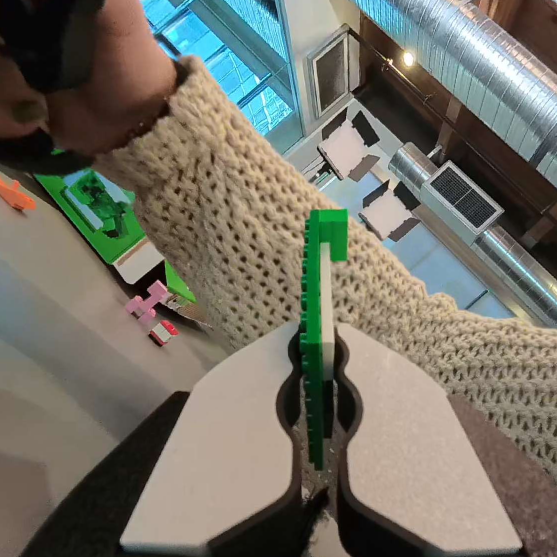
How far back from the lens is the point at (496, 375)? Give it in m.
0.251 m from the camera.
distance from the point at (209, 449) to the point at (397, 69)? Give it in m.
Roughly 4.466 m.
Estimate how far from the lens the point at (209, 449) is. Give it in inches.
3.0 in, roughly.
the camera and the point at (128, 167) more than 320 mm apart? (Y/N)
N
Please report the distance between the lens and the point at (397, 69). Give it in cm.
Looks like 398.3 cm.
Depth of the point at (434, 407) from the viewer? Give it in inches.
About 3.3 in from the camera.
